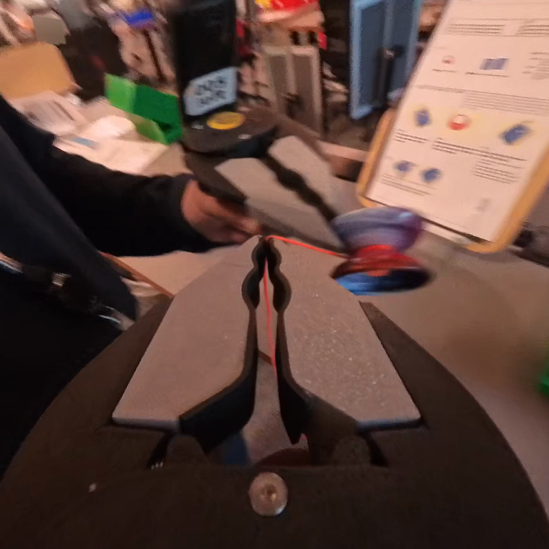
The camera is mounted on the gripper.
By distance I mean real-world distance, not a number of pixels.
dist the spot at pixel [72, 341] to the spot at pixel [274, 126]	8 in
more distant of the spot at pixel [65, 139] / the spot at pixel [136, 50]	The spot at pixel [136, 50]
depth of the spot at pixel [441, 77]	26 in
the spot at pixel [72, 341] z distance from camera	9 in
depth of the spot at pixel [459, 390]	3 in
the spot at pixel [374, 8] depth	33 in
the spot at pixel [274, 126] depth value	9 in
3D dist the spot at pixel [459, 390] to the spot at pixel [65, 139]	71 in
